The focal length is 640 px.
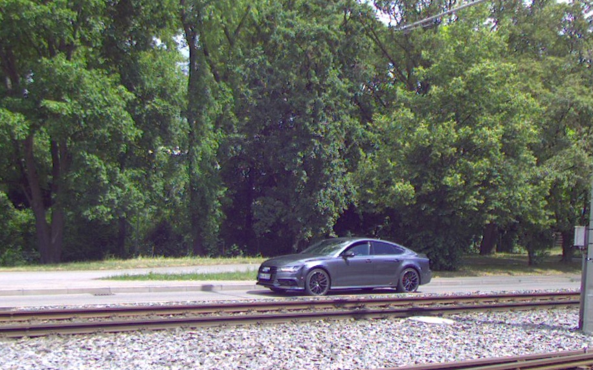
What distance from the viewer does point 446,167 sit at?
2322cm

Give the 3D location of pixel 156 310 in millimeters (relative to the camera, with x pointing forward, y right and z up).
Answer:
(10866, -2459, -2105)

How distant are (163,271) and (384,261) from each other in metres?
6.30

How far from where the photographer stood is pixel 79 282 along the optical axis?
48.2ft

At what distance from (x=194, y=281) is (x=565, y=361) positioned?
34.3 feet

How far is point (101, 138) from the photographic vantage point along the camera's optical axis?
74.8 ft

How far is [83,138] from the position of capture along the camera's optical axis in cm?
2070

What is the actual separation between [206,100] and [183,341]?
23.1 meters

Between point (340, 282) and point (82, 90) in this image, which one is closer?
point (340, 282)

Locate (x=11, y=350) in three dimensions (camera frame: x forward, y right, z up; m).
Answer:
(6.80, -3.19, -1.77)

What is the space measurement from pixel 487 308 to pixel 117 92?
13744mm

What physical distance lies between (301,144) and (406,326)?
1920cm

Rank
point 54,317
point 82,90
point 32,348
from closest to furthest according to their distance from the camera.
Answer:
point 32,348, point 54,317, point 82,90

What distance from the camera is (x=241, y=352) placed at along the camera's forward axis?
750 centimetres

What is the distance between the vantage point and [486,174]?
74.3ft

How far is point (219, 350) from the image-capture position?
754 centimetres

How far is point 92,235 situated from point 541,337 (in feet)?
119

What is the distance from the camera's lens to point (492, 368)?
6785 millimetres

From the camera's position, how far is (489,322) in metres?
10.4

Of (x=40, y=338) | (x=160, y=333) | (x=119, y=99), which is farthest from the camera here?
(x=119, y=99)

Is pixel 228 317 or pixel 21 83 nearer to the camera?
pixel 228 317

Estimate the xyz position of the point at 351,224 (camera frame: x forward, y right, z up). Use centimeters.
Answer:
(5109, 425, -306)
